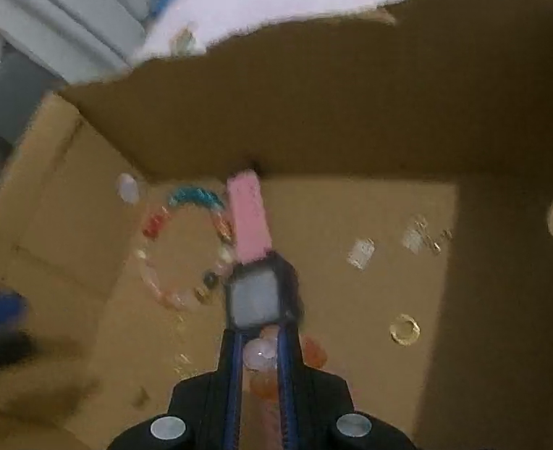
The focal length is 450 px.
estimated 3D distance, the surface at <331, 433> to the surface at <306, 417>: 0.7 cm.
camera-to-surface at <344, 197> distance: 24.8 cm.
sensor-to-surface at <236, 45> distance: 18.4 cm.
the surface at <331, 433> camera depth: 7.5 cm.
